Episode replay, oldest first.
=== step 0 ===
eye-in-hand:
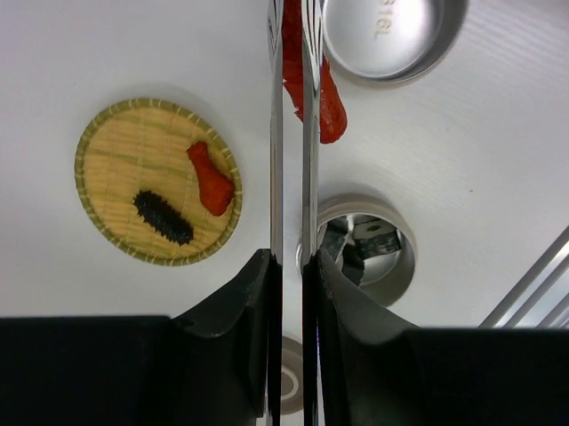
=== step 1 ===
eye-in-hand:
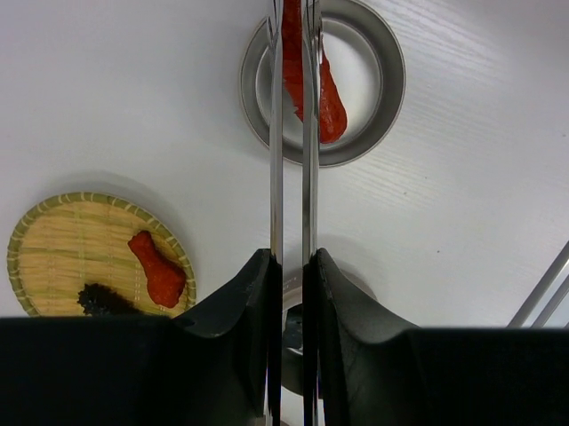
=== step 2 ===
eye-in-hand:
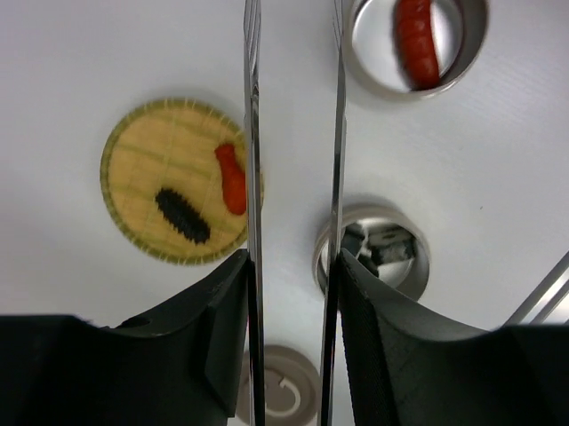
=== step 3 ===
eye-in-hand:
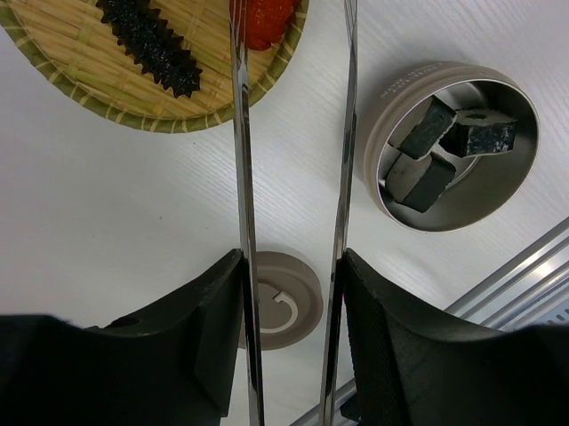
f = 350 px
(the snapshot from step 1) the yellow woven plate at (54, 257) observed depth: 12.9 inches.
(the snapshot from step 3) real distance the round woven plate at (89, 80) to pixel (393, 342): 9.3 inches.
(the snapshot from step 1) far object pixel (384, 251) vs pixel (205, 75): Pixel (384, 251).
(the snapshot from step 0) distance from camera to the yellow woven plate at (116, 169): 14.3 inches.
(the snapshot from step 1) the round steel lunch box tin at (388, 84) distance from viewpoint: 10.3 inches.
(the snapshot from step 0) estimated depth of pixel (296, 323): 16.5 inches.
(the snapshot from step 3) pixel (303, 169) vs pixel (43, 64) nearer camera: Pixel (43, 64).
